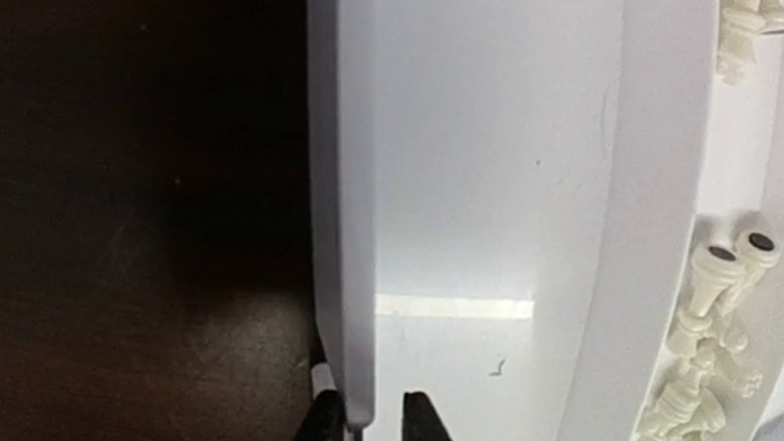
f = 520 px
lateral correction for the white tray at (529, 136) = 3.7 centimetres right
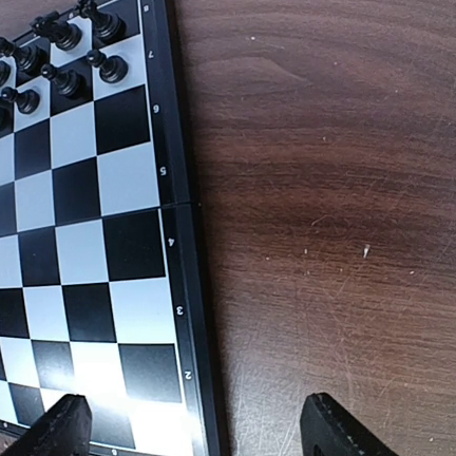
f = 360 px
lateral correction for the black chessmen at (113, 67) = 4.2 centimetres left
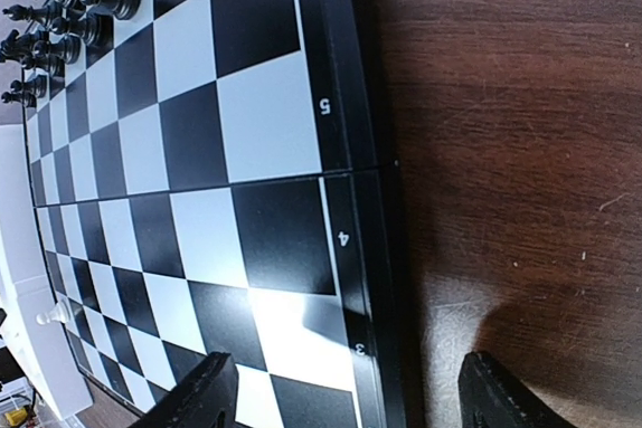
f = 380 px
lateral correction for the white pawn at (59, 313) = 20.4 centimetres left
